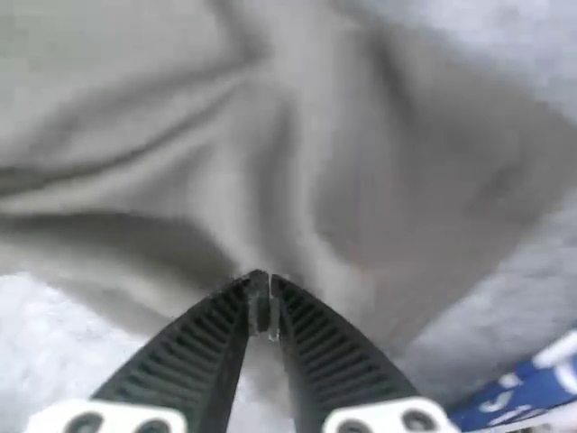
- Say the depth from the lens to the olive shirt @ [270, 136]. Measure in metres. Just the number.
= 0.136
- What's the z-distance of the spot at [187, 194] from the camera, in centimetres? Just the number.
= 14.9
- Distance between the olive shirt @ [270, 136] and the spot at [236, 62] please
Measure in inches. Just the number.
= 1.0
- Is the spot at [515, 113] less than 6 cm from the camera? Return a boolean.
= False
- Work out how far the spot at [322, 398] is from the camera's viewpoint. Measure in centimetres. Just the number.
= 8.3
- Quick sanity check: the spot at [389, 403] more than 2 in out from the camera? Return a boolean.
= True
